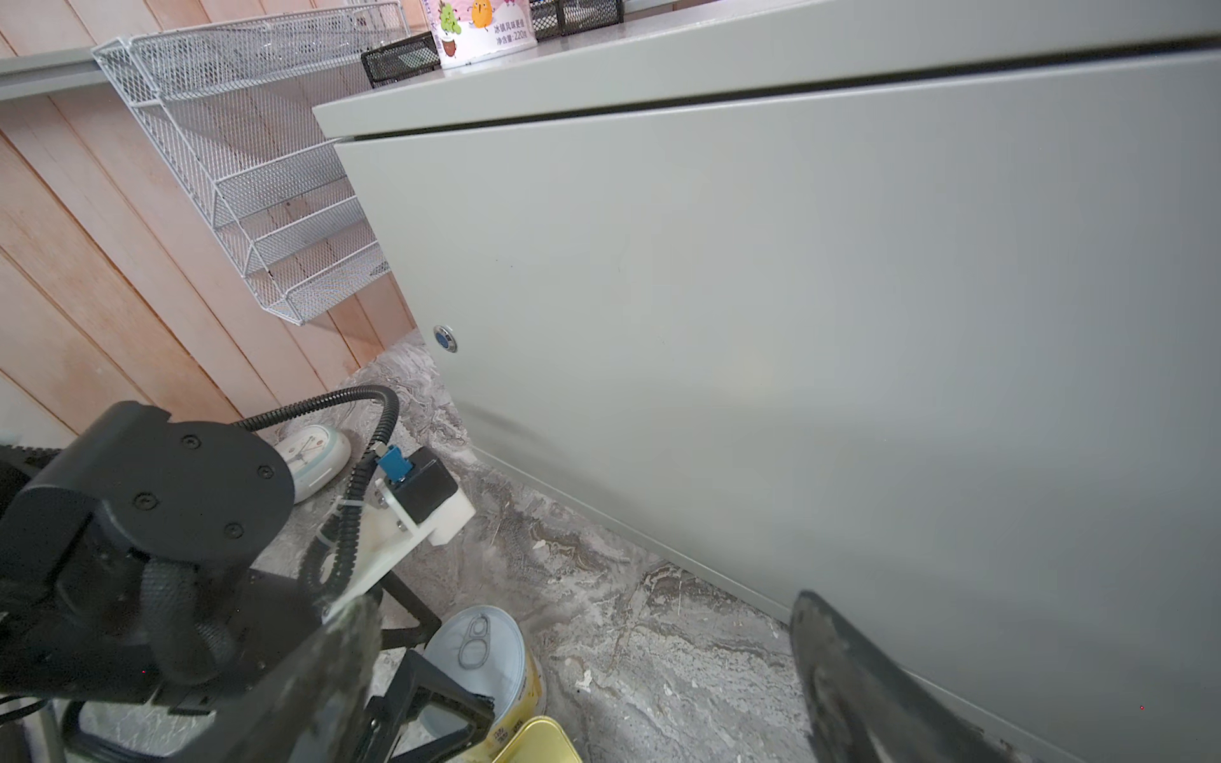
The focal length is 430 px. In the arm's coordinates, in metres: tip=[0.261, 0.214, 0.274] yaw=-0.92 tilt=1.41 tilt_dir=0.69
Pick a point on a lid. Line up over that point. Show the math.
Lid: at (477, 647)
Going straight down, the gripper lands: below the picture
Gap right in the picture ≈ -0.110 m
Gap up in the picture ≈ 0.086 m
Picture right, in the arm's axes = (cos(yaw), sin(yaw)) = (cos(-0.92), sin(-0.92)) = (0.606, -0.796)
Picture up, in the arm's axes = (-sin(yaw), cos(yaw)) = (0.796, 0.606)
Move = gap right × picture right + gap up × picture up = -0.110 × (0.606, -0.796) + 0.086 × (0.796, 0.606) = (0.002, 0.140) m
Target = tip + move = (0.261, 0.214) + (0.002, 0.140) = (0.263, 0.354) m
Length of the move = √(0.002² + 0.140²) = 0.140 m
Lined up before the move (within 0.02 m)? 0.140 ≥ 0.02, so no
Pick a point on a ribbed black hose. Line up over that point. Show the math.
Ribbed black hose: at (341, 528)
Going straight down, the gripper lands: below the picture
Gap right in the picture ≈ -0.142 m
Gap up in the picture ≈ 0.092 m
Picture right, in the arm's axes = (cos(yaw), sin(yaw)) = (cos(-0.92), sin(-0.92)) = (0.606, -0.796)
Picture up, in the arm's axes = (-sin(yaw), cos(yaw)) = (0.796, 0.606)
Move = gap right × picture right + gap up × picture up = -0.142 × (0.606, -0.796) + 0.092 × (0.796, 0.606) = (-0.013, 0.169) m
Target = tip + move = (0.261, 0.214) + (-0.013, 0.169) = (0.248, 0.383) m
Length of the move = √((-0.013)² + 0.169²) = 0.169 m
Lined up before the move (within 0.02 m)? 0.169 ≥ 0.02, so no
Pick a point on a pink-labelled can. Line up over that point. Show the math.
Pink-labelled can: at (481, 30)
Going straight down, the gripper lands: below the picture
Gap right in the picture ≈ -0.040 m
Gap up in the picture ≈ 0.312 m
Picture right, in the arm's axes = (cos(yaw), sin(yaw)) = (cos(-0.92), sin(-0.92)) = (0.606, -0.796)
Picture up, in the arm's axes = (-sin(yaw), cos(yaw)) = (0.796, 0.606)
Move = gap right × picture right + gap up × picture up = -0.040 × (0.606, -0.796) + 0.312 × (0.796, 0.606) = (0.224, 0.221) m
Target = tip + move = (0.261, 0.214) + (0.224, 0.221) = (0.485, 0.435) m
Length of the move = √(0.224² + 0.221²) = 0.315 m
Lined up before the move (within 0.02 m)? 0.315 ≥ 0.02, so no
